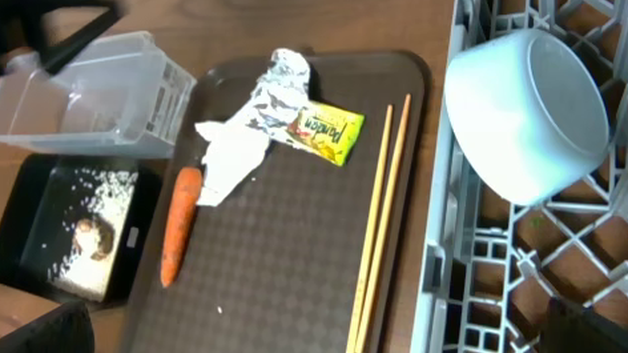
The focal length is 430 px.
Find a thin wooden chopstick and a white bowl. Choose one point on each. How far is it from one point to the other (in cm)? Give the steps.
Thin wooden chopstick: pixel (389, 112), depth: about 41.9 cm
White bowl: pixel (522, 95), depth: about 24.4 cm
Offset in the image plane: about 5.1 cm
Depth offset = 41.9 - 24.4 = 17.5 cm
Straight-line distance = sqrt(offset in the image plane^2 + depth offset^2) = sqrt(5.1^2 + 17.5^2) = 18.2 cm
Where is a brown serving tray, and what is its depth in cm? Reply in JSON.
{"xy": [233, 347], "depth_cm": 42.6}
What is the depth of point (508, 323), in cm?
31.0
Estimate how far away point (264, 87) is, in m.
0.463
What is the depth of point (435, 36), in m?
0.430
